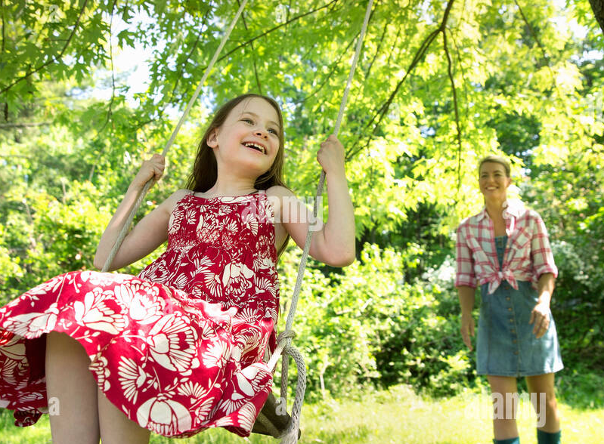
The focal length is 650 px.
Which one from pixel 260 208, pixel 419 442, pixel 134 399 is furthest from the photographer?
pixel 419 442

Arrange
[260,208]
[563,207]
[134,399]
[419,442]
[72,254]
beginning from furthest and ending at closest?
1. [563,207]
2. [72,254]
3. [419,442]
4. [260,208]
5. [134,399]

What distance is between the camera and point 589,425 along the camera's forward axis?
5.65 m

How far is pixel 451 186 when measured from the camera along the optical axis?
15.5 feet

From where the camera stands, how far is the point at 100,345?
1532 mm

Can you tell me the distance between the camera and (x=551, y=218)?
937 centimetres

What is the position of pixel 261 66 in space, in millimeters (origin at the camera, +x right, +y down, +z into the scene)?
(-252, -952, 3992)

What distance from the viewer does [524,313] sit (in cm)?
340

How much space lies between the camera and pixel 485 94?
4945 mm

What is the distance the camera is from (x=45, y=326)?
1513 mm

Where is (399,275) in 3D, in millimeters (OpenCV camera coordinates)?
(1091, 602, 7286)

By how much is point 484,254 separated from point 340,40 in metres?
1.82

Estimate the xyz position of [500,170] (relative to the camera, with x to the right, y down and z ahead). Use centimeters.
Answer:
(108, -28, 356)

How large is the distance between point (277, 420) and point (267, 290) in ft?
1.61

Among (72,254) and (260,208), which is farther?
(72,254)

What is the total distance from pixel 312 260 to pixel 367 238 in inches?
305

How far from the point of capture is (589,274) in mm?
8610

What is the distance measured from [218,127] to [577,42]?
4721 millimetres

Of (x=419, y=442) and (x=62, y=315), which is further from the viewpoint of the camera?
(x=419, y=442)

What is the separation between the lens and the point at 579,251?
872 centimetres

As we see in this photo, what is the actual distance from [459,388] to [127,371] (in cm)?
647

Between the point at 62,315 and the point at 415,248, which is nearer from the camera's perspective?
the point at 62,315

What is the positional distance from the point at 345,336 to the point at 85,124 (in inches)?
140
